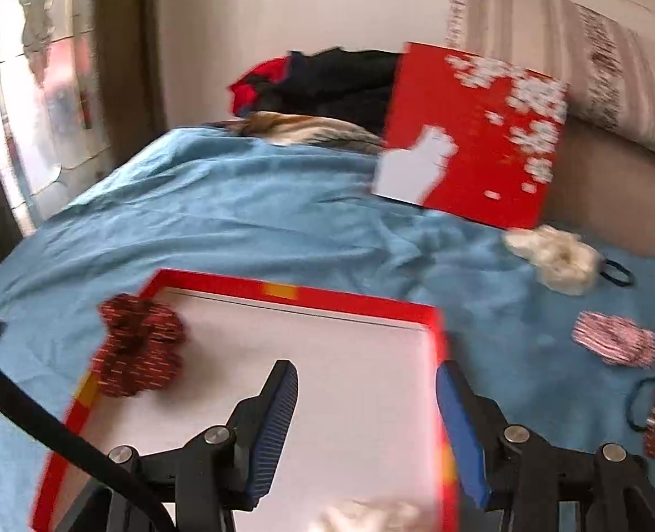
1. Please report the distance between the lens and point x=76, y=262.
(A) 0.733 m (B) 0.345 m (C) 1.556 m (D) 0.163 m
(B) 0.345 m
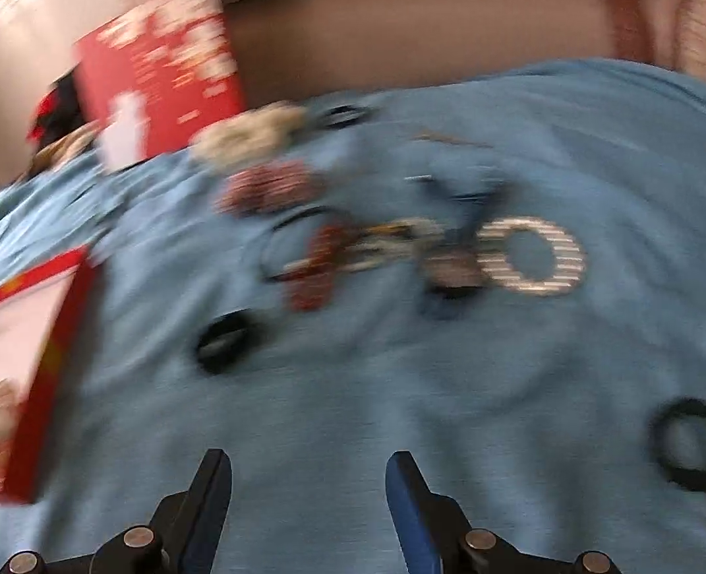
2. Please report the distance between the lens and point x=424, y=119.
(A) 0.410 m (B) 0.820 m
(A) 0.410 m
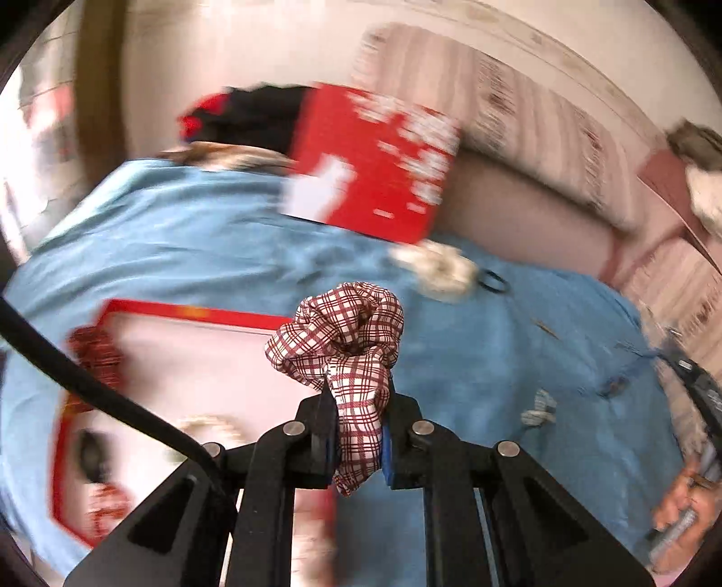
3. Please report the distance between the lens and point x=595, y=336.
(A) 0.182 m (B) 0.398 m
(B) 0.398 m
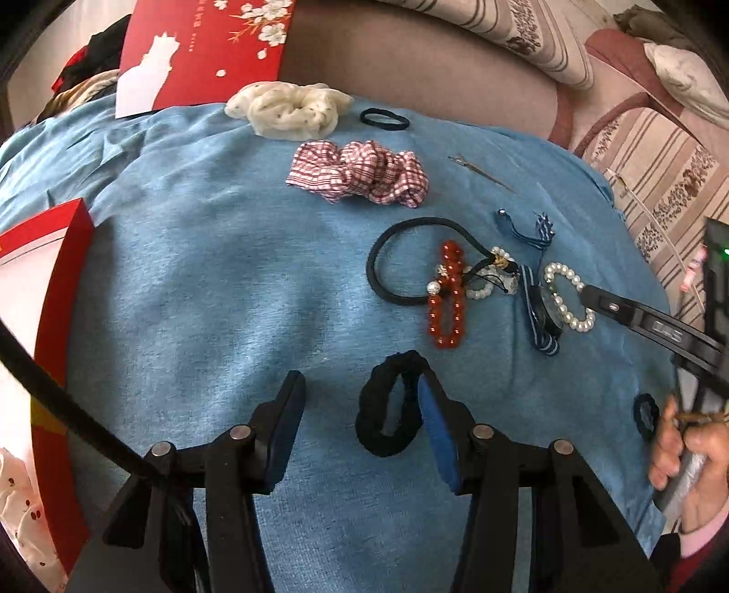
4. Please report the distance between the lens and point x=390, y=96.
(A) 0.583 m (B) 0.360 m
(B) 0.360 m
